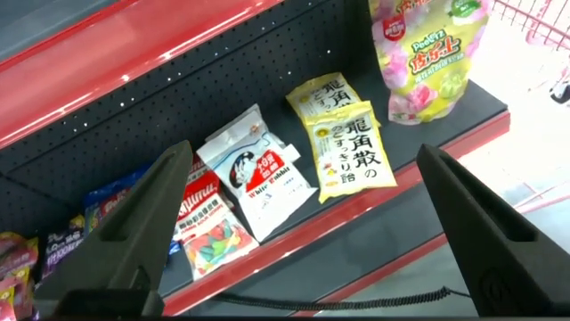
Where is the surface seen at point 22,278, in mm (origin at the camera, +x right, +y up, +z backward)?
(-517, -217, -584)

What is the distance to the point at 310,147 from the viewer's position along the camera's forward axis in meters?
0.584

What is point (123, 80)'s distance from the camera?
18.5 cm

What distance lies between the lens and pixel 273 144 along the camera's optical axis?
560mm

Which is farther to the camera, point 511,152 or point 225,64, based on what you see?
point 511,152

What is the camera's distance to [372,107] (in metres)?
0.599

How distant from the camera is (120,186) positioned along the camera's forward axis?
62.1 centimetres

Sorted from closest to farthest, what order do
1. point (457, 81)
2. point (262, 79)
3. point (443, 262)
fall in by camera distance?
point (457, 81), point (262, 79), point (443, 262)

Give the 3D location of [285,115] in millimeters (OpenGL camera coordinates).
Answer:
(1, 115, -649)

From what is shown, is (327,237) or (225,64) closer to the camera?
(225,64)

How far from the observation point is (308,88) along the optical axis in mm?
650

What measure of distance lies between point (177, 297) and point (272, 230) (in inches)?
7.95

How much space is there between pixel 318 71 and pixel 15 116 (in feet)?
1.849

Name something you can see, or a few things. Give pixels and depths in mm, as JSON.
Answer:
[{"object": "snack bags", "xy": [357, 146], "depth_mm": 536}]

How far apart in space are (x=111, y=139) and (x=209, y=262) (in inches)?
12.24

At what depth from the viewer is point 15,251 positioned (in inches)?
25.25

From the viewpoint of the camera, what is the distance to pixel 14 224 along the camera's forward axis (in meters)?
0.630

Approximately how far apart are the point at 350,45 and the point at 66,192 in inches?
26.83
